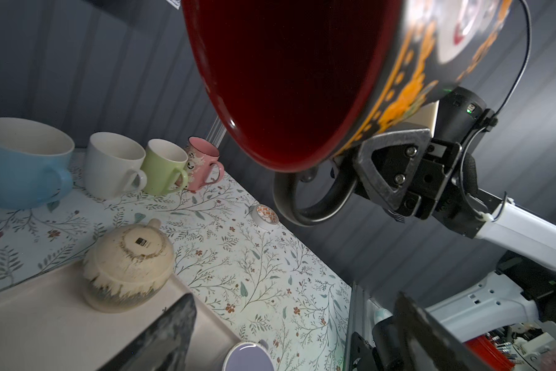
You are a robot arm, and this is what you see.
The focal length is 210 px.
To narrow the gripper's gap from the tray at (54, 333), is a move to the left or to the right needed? Left.
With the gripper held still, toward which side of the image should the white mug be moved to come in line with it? Right.
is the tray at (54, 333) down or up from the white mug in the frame Down.
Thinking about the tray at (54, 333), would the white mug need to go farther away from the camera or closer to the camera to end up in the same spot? Closer.
